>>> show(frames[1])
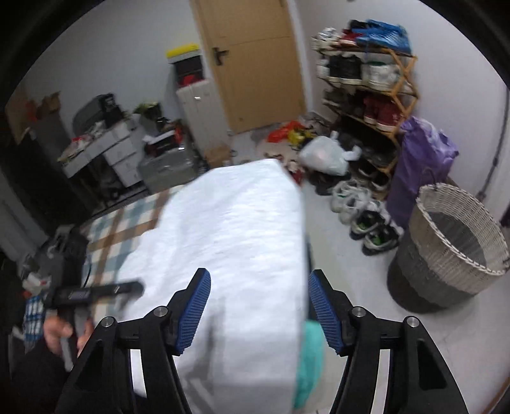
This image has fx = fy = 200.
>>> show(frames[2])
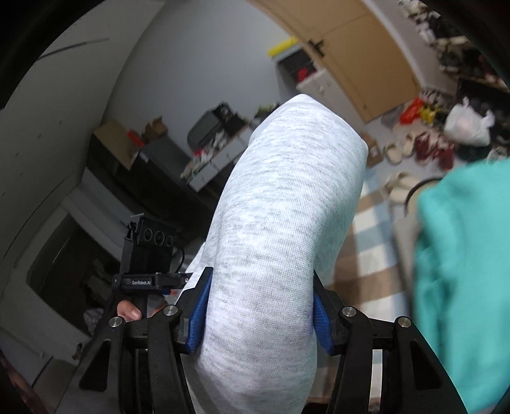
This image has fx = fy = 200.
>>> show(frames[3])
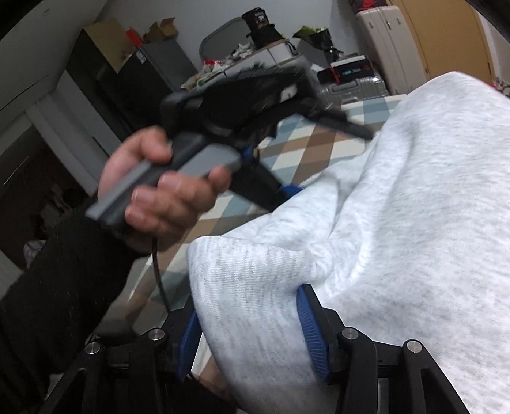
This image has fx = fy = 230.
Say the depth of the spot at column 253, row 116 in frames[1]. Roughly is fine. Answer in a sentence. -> Along the camera's viewing axis, the spot at column 253, row 116 in frames[1] is 1.8 metres out.
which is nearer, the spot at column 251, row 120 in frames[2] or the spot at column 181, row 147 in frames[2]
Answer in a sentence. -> Between the spot at column 181, row 147 in frames[2] and the spot at column 251, row 120 in frames[2], the nearer to the camera turns out to be the spot at column 251, row 120 in frames[2].
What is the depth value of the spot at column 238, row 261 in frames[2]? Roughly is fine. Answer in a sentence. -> The spot at column 238, row 261 in frames[2] appears at a camera distance of 0.1 metres.
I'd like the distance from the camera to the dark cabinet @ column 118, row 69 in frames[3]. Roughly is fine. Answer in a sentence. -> The dark cabinet @ column 118, row 69 in frames[3] sits 1.6 metres from the camera.
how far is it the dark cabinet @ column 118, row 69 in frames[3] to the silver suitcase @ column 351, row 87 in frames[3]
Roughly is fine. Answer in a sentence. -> The actual distance between the dark cabinet @ column 118, row 69 in frames[3] and the silver suitcase @ column 351, row 87 in frames[3] is close to 2.1 metres.
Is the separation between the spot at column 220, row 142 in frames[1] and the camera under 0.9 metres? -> No
